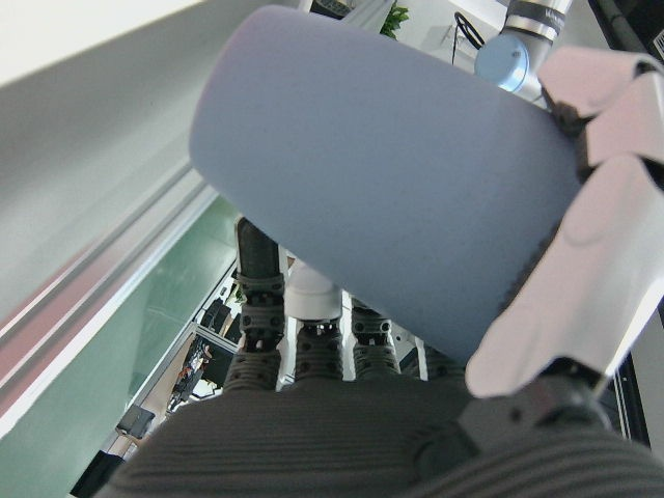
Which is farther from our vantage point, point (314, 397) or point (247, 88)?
point (247, 88)

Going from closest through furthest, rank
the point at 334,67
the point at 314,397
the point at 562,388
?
the point at 562,388 < the point at 314,397 < the point at 334,67

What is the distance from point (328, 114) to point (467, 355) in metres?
0.068

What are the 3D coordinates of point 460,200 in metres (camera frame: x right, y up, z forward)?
(0.028, 0.011, 0.105)

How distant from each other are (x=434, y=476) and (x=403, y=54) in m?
0.089

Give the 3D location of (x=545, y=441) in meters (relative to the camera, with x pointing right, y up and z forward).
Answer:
(0.027, -0.024, 0.062)

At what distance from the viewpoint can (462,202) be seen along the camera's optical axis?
0.105 metres

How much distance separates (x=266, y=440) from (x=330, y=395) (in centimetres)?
1.6

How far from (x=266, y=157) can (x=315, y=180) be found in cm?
1.4

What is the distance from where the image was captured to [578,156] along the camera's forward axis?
0.086 metres

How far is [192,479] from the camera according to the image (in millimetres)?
75

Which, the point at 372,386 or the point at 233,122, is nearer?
the point at 372,386

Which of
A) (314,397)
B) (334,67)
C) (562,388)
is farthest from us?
(334,67)

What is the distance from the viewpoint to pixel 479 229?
0.344 feet

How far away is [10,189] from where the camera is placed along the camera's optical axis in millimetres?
509

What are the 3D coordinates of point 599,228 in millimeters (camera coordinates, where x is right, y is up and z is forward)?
(40, 4, 73)

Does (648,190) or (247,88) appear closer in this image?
(648,190)

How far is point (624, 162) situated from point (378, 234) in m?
0.051

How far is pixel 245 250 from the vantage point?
174mm

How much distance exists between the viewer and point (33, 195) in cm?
55.4

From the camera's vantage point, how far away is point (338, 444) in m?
0.078

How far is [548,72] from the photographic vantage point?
105 mm

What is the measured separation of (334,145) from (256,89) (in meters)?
0.024
